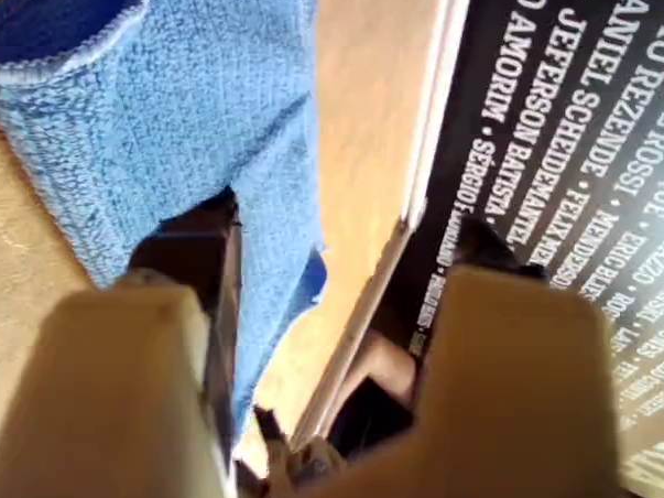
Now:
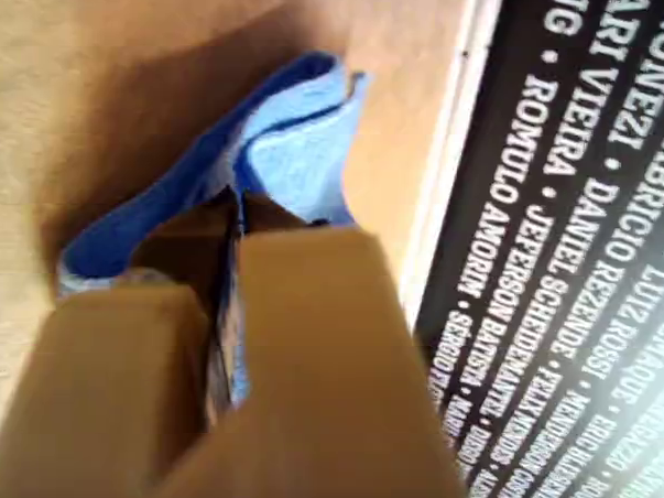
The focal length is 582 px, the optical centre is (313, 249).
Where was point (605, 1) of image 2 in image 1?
out of view
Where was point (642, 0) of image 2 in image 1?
out of view
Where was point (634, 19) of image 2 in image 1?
out of view
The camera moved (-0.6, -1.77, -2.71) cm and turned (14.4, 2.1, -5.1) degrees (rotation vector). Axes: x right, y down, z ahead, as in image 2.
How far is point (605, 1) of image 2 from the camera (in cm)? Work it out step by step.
Match in image 1: out of view, so can't triangulate
Depth ≈ 48.6 cm
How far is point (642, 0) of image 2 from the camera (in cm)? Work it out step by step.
Match in image 1: out of view, so can't triangulate
Depth ≈ 47.3 cm
